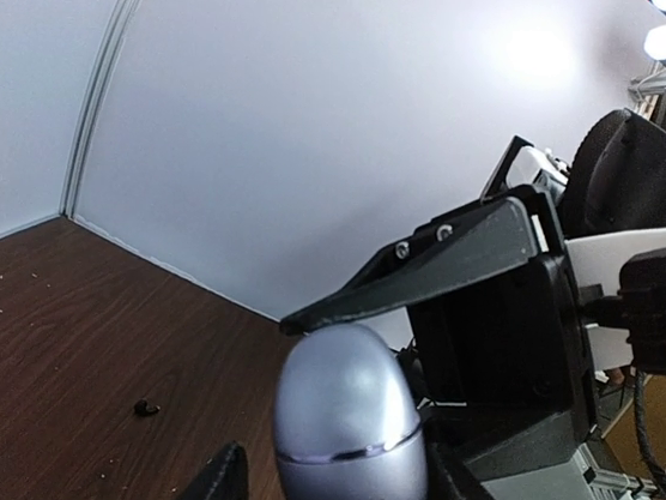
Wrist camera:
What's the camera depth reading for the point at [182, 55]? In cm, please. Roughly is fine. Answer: 68 cm
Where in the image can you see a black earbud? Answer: [147, 408]
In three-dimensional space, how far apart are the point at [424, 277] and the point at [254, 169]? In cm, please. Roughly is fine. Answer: 67 cm
